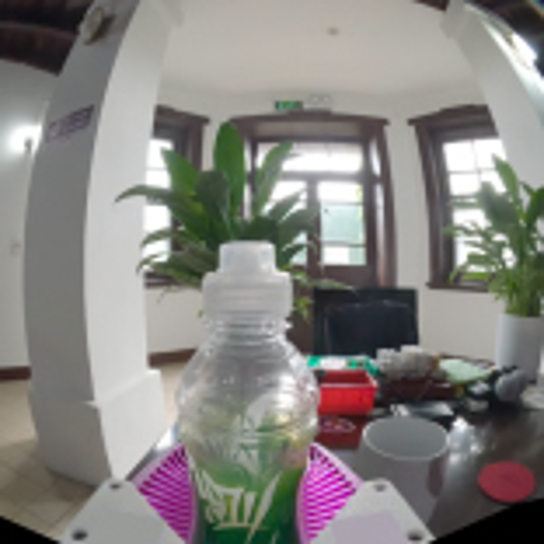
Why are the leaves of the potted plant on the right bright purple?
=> They aren't purple; the leaves of that plant are green.
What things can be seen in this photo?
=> There is a plastic bottle, two leafy plants, a red box, a whitish cup, a round red disc, a dark table, a dark chair and windows.
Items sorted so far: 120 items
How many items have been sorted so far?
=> So far, 120 items have been sorted.
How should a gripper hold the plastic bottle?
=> Gently around its body, kept upright.
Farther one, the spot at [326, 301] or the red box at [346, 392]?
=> The spot at [326, 301], by depth.
